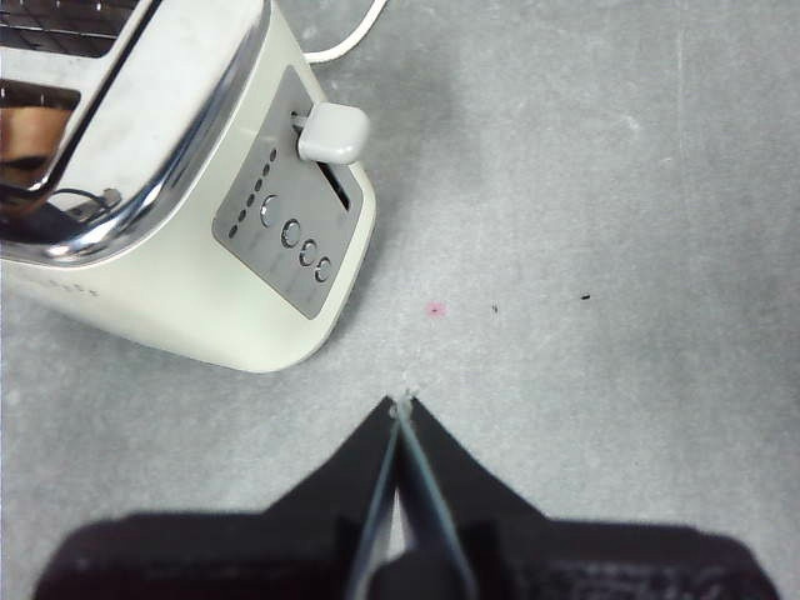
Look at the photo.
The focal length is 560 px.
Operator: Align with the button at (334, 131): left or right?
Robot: left
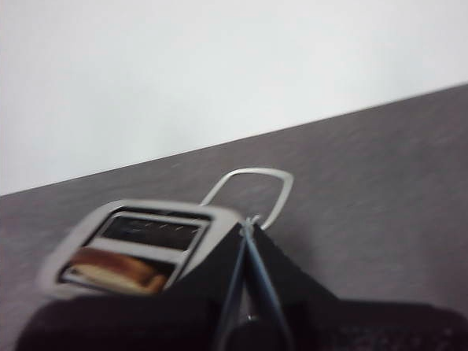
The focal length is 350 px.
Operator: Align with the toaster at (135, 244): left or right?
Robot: left
